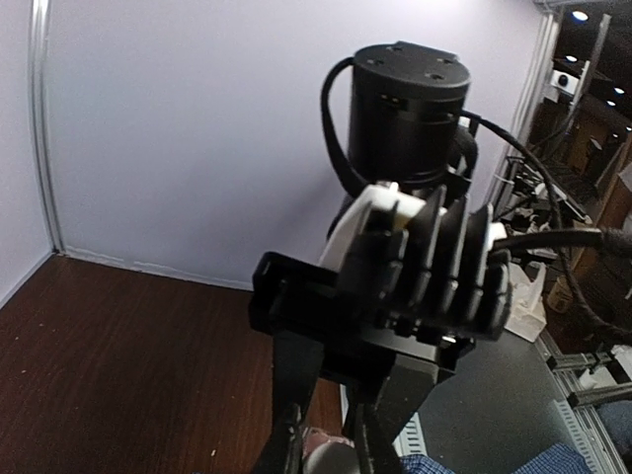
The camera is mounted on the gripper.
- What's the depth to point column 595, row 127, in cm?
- 290 centimetres.
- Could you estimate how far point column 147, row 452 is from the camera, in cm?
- 35 centimetres.
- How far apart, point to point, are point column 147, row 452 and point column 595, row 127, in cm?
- 465 centimetres.
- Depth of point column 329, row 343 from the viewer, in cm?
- 13 centimetres.
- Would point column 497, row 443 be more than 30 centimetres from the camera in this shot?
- Yes.
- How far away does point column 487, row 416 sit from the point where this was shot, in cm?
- 50 centimetres.
